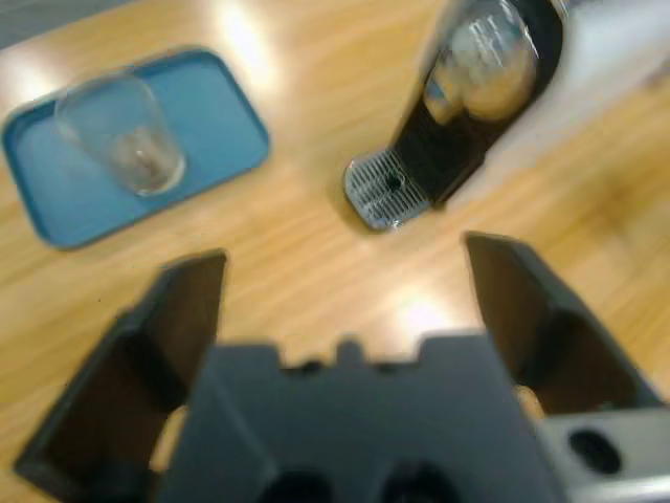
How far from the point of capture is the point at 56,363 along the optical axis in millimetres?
264

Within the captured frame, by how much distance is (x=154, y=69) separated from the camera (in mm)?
338

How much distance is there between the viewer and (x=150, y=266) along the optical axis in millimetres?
294

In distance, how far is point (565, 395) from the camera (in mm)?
74

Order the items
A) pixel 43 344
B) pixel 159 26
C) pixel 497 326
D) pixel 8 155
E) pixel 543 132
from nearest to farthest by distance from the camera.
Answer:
pixel 497 326, pixel 543 132, pixel 43 344, pixel 8 155, pixel 159 26

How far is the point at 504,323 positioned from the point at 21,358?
0.371 m

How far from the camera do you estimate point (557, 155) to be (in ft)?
1.294

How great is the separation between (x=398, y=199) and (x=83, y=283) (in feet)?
1.012

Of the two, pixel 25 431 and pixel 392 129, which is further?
pixel 392 129

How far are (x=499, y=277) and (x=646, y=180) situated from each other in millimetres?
490

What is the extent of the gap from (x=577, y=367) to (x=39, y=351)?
1.227ft

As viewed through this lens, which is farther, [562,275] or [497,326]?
[562,275]

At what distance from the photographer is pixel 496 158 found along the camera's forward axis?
0.236m

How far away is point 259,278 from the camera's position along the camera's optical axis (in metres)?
0.306

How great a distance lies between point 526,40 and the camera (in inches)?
6.48

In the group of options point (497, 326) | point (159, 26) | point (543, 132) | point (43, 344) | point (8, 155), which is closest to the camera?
point (497, 326)

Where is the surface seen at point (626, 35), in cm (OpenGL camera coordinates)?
(15.5, 12.9, -16.1)

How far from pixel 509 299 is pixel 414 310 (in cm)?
23.3

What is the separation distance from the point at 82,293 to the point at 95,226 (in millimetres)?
64

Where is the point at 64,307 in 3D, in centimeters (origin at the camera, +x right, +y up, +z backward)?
(-24.9, -3.2, -27.5)

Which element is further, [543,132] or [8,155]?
[8,155]

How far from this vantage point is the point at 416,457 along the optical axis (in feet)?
0.135

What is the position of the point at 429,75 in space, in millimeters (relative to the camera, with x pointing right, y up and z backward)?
(63, 140, -222)
